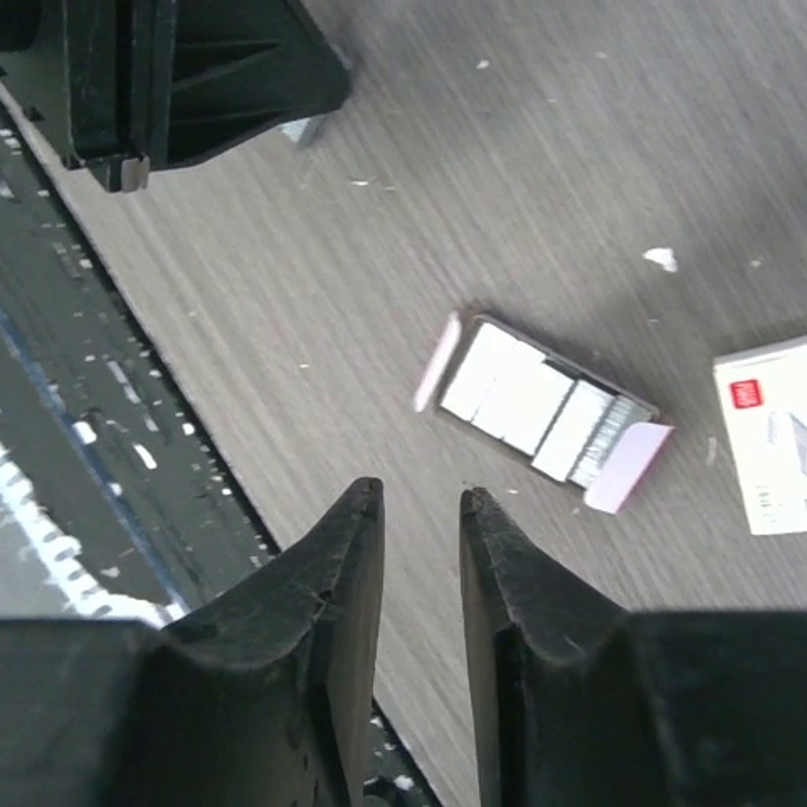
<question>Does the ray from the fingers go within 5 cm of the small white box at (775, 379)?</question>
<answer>No.</answer>
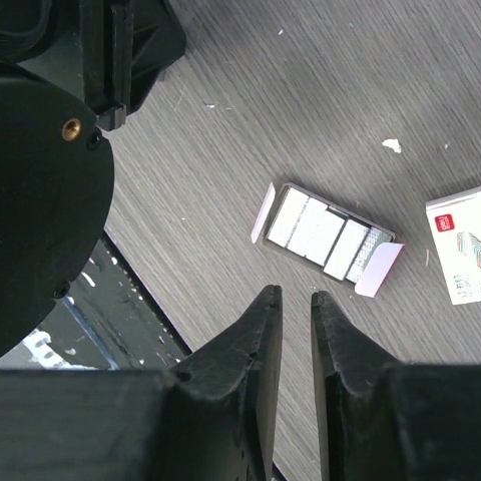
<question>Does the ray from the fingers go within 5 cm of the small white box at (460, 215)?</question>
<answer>No.</answer>
